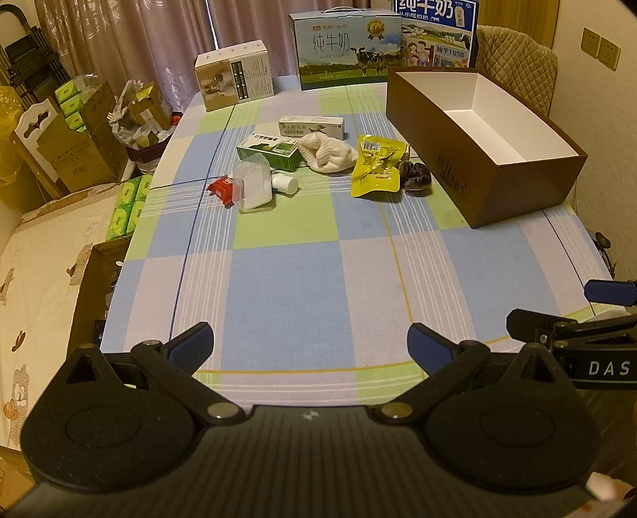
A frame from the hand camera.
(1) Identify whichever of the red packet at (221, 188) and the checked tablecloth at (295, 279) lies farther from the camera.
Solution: The red packet
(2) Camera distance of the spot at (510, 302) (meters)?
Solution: 0.314 meters
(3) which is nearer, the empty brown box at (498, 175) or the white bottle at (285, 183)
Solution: The empty brown box
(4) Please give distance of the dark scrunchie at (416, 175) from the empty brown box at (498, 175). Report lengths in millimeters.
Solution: 145 millimeters
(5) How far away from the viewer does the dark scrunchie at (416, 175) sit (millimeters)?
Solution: 432 millimeters
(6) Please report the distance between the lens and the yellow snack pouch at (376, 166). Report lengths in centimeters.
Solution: 43.1 centimeters
